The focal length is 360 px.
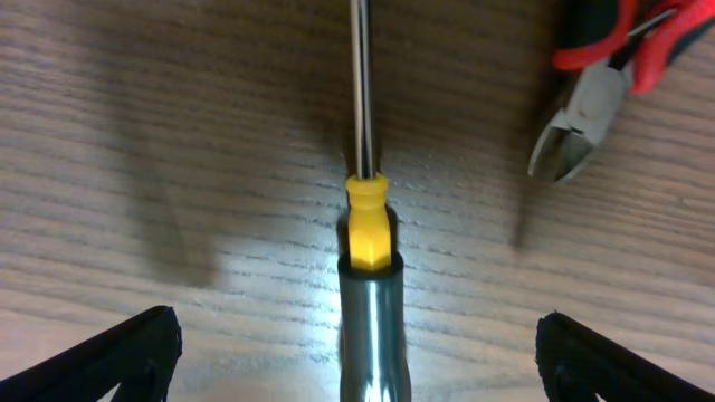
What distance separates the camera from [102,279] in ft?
0.355

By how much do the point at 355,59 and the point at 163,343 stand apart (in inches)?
3.31

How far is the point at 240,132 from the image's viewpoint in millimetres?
95

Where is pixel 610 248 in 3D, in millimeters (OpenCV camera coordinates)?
(79, 15, 114)

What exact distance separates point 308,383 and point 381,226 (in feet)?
0.241

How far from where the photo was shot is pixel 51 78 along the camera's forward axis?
87 mm

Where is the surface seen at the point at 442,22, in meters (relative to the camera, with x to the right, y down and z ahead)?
(0.020, -0.043, 0.087)

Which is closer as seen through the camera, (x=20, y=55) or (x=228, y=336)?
(x=20, y=55)

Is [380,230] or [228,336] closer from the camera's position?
[380,230]

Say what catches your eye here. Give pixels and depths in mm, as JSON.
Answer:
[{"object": "pliers", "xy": [582, 117], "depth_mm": 86}, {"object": "screwdriver", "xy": [366, 218], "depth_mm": 92}]

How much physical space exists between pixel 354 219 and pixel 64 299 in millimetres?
95

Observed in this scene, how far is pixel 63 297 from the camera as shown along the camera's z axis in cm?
11.0

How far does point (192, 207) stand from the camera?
102 mm

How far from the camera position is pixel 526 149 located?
0.099m

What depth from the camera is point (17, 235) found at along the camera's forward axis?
0.101 meters

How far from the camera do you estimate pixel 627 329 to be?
0.420 ft

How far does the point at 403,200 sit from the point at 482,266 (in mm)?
34
